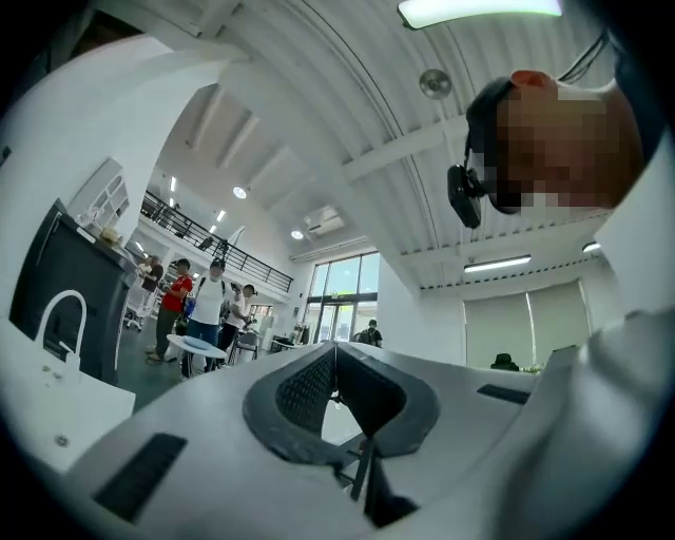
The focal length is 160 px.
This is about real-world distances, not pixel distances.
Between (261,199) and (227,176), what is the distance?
1.573 m

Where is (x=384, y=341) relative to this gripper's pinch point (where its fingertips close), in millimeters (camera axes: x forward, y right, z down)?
(3959, 1381, 2083)

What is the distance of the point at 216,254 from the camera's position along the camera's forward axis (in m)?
4.926

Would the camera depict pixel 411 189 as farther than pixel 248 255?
No

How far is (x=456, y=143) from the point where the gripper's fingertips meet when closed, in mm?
1945

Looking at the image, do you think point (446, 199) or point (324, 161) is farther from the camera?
point (446, 199)

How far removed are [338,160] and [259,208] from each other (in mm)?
5752

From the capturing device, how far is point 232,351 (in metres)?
2.794

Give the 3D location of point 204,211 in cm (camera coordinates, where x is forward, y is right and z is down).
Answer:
(450.2, -459.4, -188.4)

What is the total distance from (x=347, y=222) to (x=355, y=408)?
6.018 metres

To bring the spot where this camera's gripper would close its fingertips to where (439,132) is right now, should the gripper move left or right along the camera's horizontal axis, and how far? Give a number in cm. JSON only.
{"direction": "right", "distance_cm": 88.1}

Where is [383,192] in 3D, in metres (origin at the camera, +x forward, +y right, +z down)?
(1.830, 0.607, -0.904)

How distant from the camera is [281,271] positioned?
7125 millimetres

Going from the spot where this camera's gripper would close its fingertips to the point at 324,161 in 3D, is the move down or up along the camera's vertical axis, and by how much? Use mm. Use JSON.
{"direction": "up", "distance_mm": 1025}

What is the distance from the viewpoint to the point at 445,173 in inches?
55.49

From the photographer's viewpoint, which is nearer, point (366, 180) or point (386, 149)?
point (386, 149)

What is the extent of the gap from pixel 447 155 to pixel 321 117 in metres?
1.323

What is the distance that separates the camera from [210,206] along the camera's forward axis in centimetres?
460.0

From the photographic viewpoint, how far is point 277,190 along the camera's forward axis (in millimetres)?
5283

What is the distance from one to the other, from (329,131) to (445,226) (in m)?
2.005

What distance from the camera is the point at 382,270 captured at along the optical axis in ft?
16.917

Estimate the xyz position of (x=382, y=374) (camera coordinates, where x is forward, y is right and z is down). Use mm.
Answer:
(65, 23, 53)

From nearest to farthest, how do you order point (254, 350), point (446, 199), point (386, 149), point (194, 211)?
point (386, 149), point (446, 199), point (254, 350), point (194, 211)

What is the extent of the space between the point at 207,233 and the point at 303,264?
4364 mm

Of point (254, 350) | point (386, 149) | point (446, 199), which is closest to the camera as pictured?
point (386, 149)

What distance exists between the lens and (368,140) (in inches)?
52.64

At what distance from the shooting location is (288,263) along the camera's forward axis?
24.481 ft
